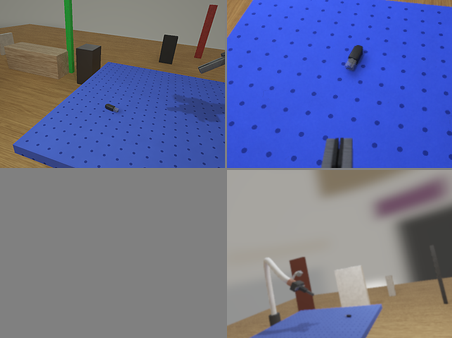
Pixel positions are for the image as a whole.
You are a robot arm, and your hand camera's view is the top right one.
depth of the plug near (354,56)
Around 38.7 cm
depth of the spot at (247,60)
Around 40.8 cm
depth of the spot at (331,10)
Around 47.5 cm
